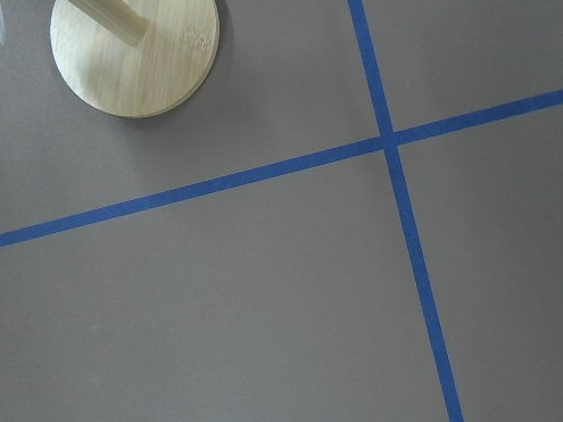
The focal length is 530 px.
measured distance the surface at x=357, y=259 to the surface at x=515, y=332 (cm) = 12.3
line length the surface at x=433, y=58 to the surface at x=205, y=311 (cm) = 24.7
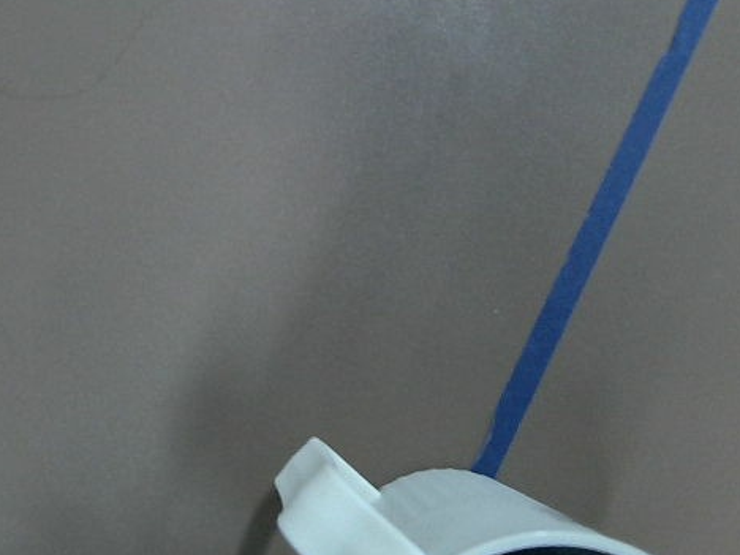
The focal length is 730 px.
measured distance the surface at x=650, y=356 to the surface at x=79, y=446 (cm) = 19.2
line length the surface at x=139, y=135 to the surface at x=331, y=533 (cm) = 14.5
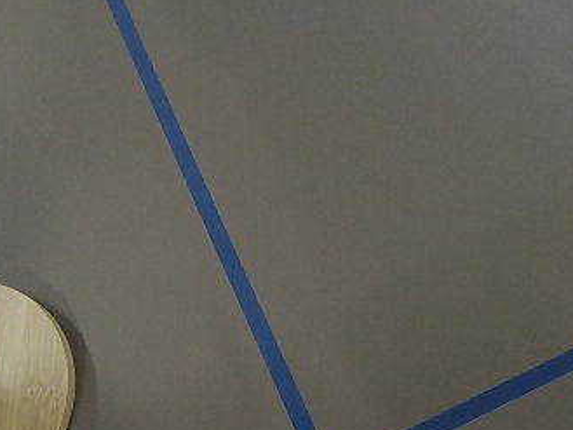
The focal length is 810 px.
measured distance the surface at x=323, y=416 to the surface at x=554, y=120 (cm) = 20.6
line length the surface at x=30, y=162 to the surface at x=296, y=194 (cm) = 16.2
